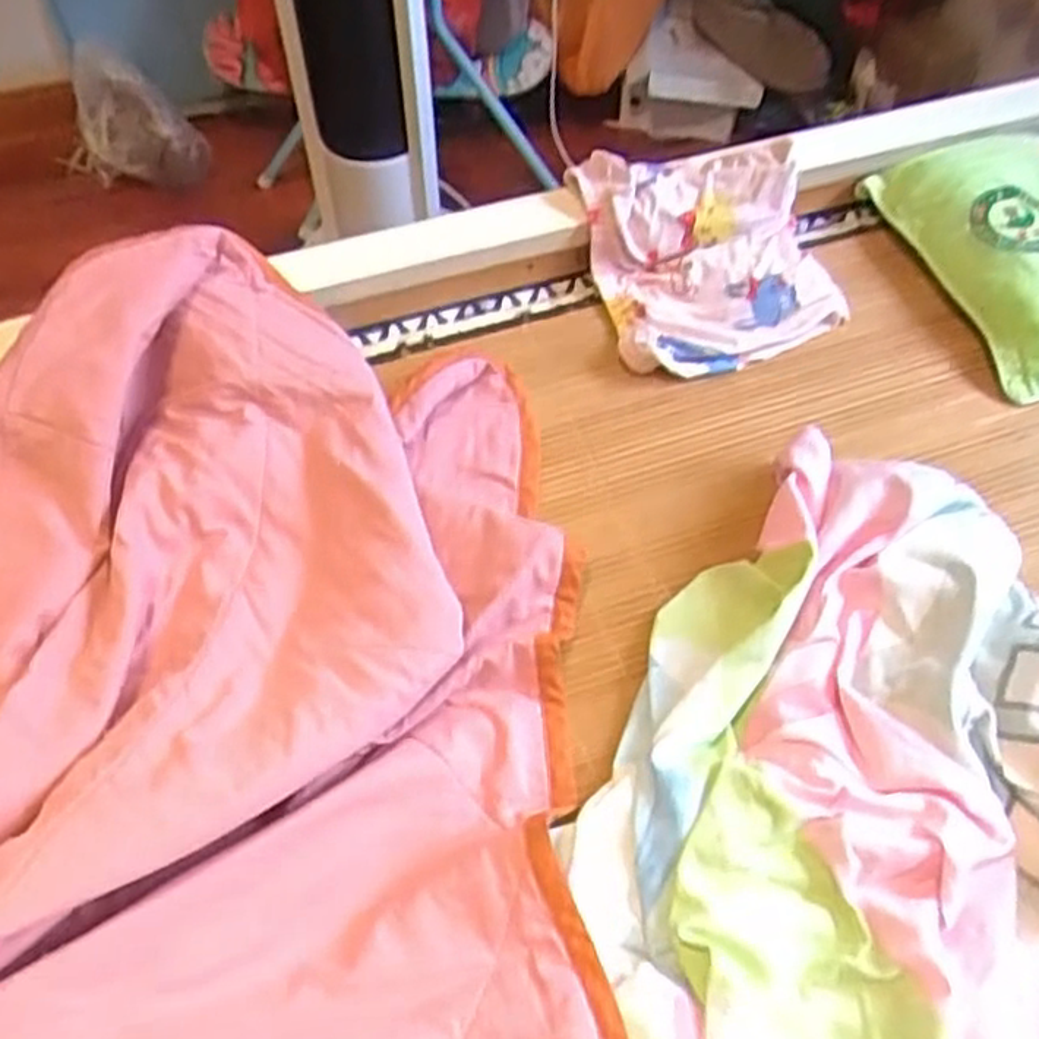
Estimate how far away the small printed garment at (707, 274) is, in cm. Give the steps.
Edge pixels: (608, 151), (688, 379)
Physical span ≈ 21.5 cm
Apparent span = √((688 − 608)² + (379 − 151)²) = 242 px
Focal length ≈ 960 px
Depth = focal length × physical span / apparent span = 960 × 21.5 / 242 = 85.3 cm
